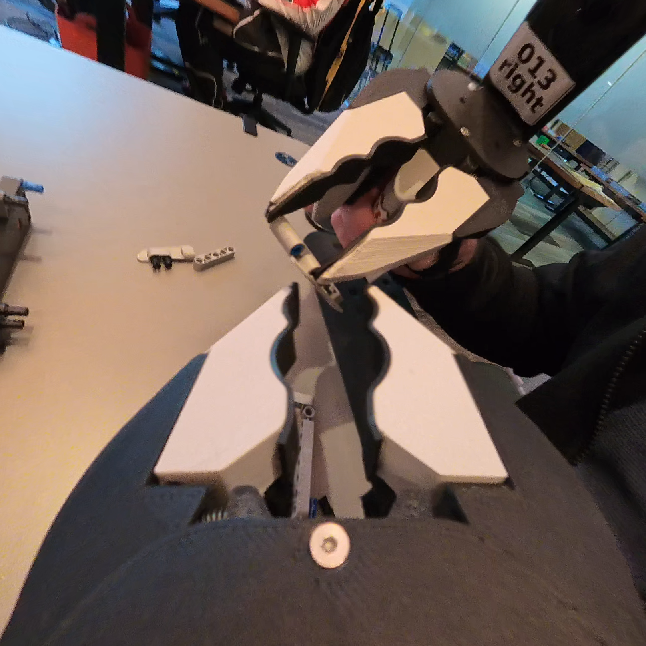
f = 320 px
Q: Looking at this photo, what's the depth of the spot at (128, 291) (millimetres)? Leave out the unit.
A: 217
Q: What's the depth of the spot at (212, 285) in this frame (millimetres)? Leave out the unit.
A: 250
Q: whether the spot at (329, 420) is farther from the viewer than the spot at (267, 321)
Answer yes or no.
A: Yes
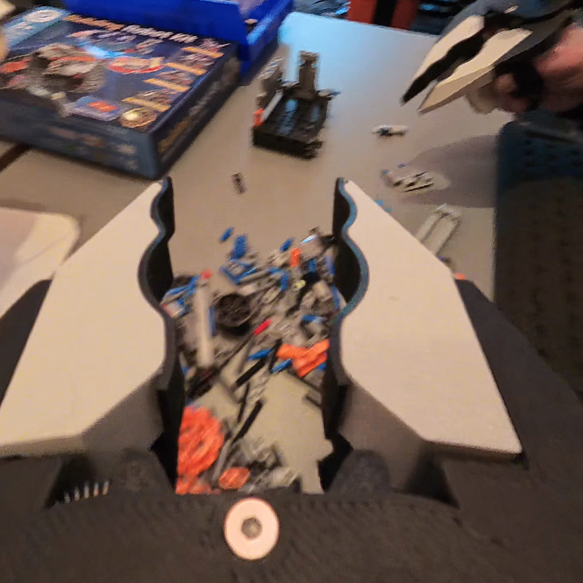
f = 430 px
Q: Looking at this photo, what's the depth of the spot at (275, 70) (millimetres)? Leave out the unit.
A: 452
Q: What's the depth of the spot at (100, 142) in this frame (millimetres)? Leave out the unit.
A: 415
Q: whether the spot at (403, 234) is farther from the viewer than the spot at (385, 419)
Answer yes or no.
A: Yes
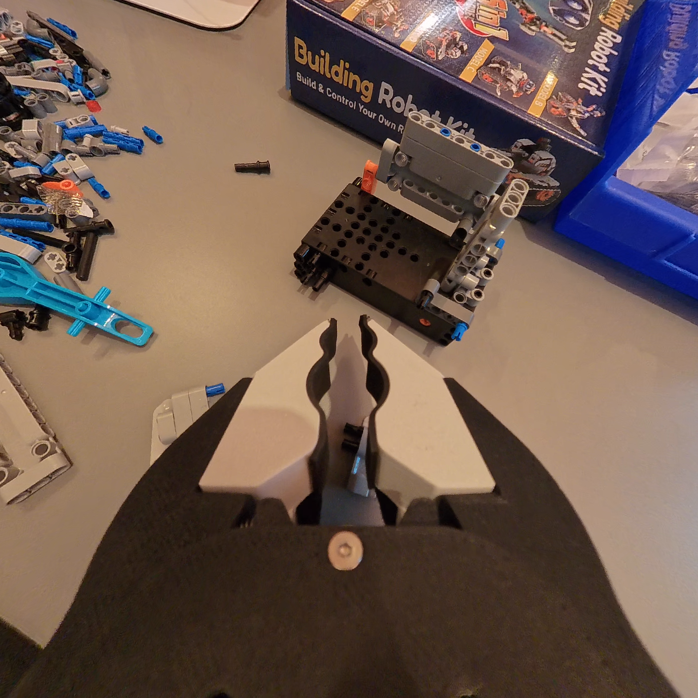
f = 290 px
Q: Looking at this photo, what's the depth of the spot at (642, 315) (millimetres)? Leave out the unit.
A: 211
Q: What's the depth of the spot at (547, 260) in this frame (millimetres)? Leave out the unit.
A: 218
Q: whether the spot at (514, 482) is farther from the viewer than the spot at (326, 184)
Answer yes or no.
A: No
